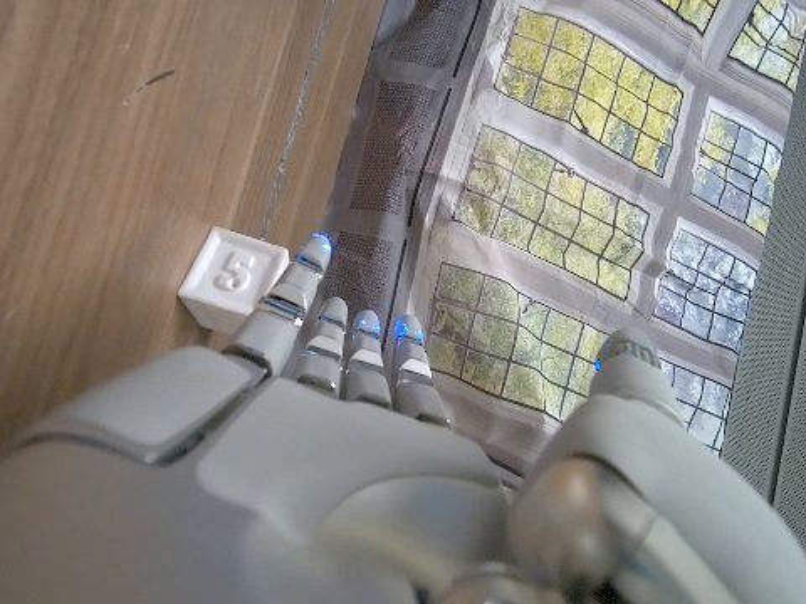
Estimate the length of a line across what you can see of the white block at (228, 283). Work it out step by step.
Actual size: about 6.9 cm
Opposite edges: (205, 326), (254, 238)
Size in the image = sqrt((254 - 205)^2 + (326 - 238)^2) = 101 px
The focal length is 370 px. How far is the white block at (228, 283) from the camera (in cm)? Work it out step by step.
Distance = focal length * actual size / size in the image = 370 * 6.9 / 101 = 25.3 cm
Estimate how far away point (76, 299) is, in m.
0.162
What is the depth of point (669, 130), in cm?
68.5
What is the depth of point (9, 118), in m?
0.117
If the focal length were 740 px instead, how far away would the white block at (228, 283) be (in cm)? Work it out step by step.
Distance = focal length * actual size / size in the image = 740 * 6.9 / 101 = 50.6 cm
